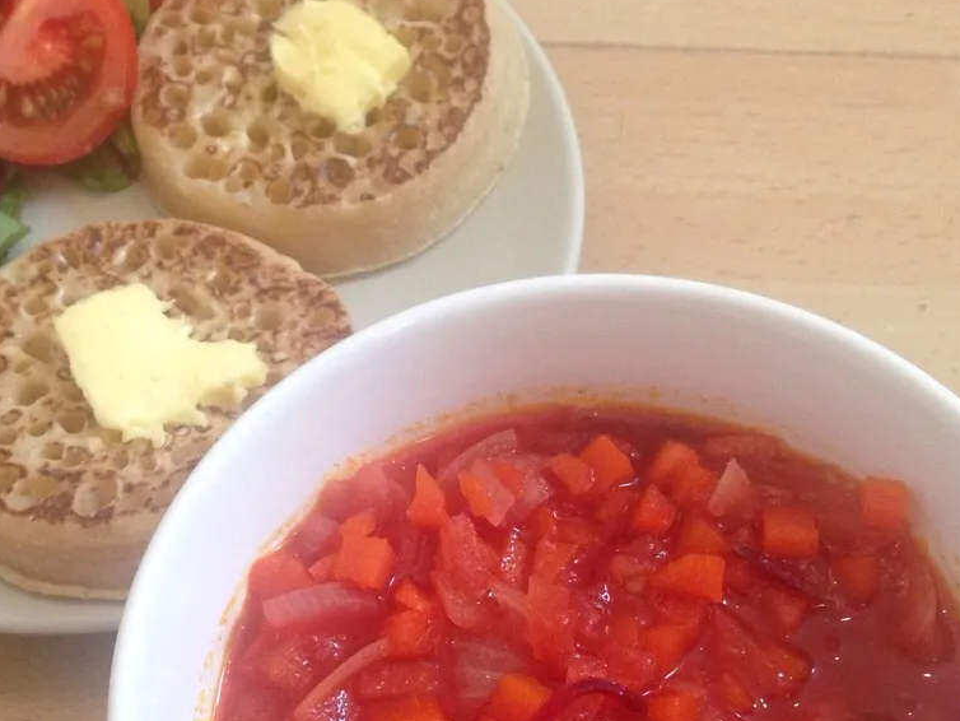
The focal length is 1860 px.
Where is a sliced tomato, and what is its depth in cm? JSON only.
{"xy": [47, 68], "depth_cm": 41.5}
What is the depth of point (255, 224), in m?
0.405
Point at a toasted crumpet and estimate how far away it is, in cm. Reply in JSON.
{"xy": [46, 423], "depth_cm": 38.5}
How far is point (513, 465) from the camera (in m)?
0.316
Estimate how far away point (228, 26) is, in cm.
42.5
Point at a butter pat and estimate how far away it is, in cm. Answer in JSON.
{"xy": [149, 363], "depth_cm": 37.7}
